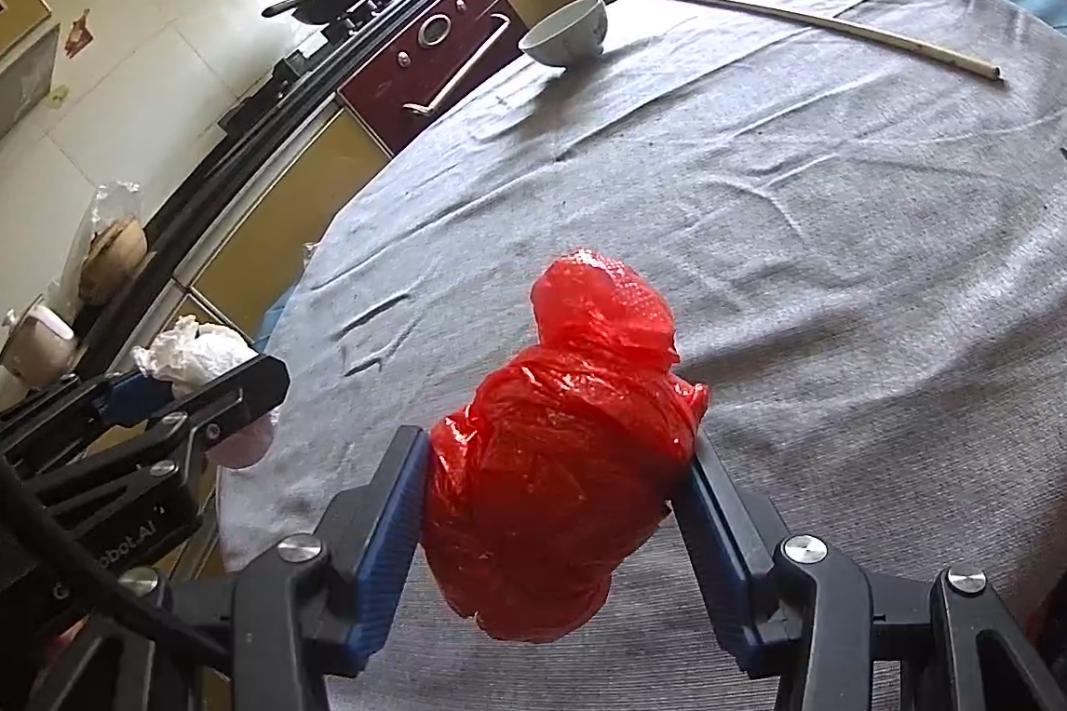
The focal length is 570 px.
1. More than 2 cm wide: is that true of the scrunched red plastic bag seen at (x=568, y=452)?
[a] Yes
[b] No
[a]
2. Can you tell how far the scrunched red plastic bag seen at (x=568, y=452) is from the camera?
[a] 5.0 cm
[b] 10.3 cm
[b]
